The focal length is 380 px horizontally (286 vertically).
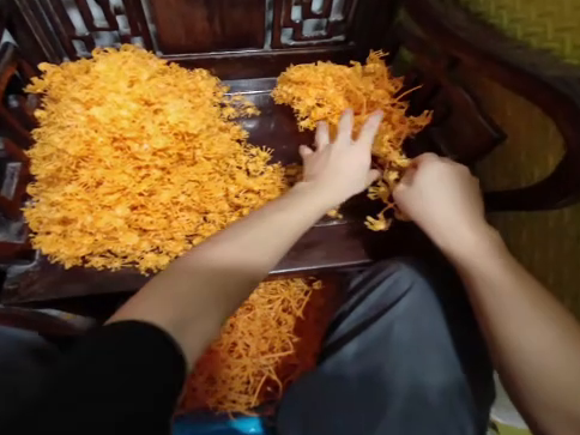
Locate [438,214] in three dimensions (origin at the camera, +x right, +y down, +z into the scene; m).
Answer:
(0.139, -0.005, 0.375)

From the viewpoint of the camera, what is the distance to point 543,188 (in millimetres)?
389

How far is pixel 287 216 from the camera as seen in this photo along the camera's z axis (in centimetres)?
35.6

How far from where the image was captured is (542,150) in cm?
46.6

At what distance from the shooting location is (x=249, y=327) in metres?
0.578

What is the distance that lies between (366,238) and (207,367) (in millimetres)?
317

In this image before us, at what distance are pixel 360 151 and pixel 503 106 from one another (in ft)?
0.699

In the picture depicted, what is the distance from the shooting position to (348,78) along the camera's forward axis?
0.552 metres

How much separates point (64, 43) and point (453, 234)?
0.652 meters

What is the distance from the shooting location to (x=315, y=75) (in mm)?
574

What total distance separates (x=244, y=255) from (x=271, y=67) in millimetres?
519

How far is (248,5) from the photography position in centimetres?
53.9

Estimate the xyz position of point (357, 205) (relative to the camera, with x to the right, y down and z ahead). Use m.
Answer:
(0.092, -0.025, 0.538)

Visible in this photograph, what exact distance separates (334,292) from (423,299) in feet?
0.651

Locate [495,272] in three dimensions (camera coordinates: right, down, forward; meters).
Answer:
(0.173, 0.059, 0.349)

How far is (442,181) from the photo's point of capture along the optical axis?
386mm

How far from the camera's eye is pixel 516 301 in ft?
1.106
